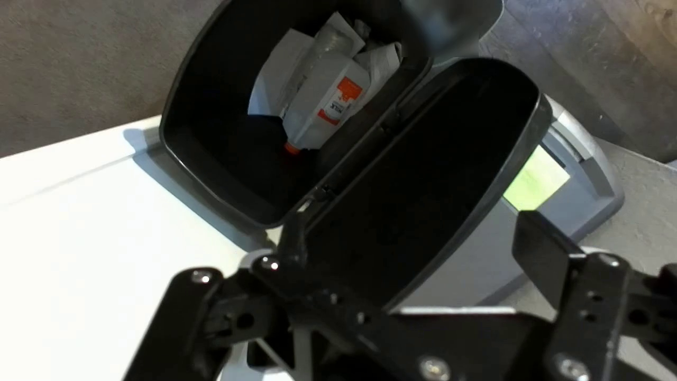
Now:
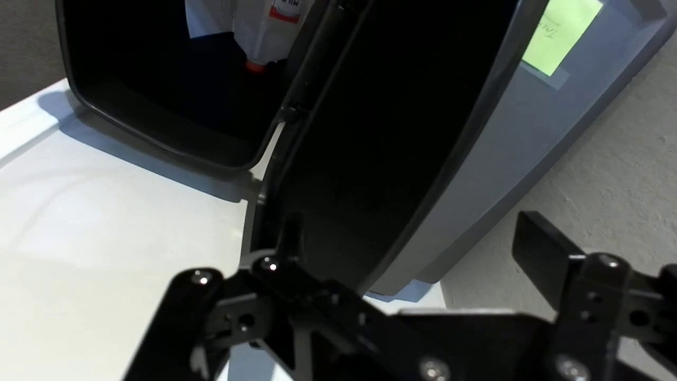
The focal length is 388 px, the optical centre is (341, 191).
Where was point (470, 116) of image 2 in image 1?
[463, 222]
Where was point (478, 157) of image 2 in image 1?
[461, 266]
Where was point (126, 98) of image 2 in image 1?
[193, 148]
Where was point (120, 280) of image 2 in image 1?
[149, 291]
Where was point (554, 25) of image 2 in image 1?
[532, 181]
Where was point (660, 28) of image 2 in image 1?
[609, 203]
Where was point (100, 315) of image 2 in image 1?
[128, 314]
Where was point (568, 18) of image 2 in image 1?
[543, 178]
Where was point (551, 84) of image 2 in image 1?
hidden
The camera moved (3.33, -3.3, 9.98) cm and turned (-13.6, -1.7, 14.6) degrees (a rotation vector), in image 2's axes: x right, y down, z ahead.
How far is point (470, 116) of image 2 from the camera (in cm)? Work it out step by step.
In image 1: (463, 222)
Lens distortion: small
Without the rotation = (463, 222) rotated by (13.6, 1.7, -14.6) degrees = (470, 96)
Parallax in y = 96 - 116 = -20 px
Pixels from centre = 96 - 191 = -95 px
Depth = (focal length * move down - pixels from centre * move ahead) / parallax = (388 * (-3.3) - (-95) * 9.98) / (-20) = (-1280.4 - (-948.1)) / (-20) = -332.3 / (-20) = 16.6 cm
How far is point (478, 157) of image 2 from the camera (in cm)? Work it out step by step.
In image 1: (461, 266)
Lens distortion: small
Without the rotation = (461, 266) rotated by (13.6, 1.7, -14.6) degrees = (476, 140)
Parallax in y = 140 - 157 = -17 px
Pixels from centre = 140 - 191 = -51 px
Depth = (focal length * move down - pixels from centre * move ahead) / parallax = (388 * (-3.3) - (-51) * 9.98) / (-17) = (-1280.4 - (-508.98)) / (-17) = -771.42 / (-17) = 45.4 cm
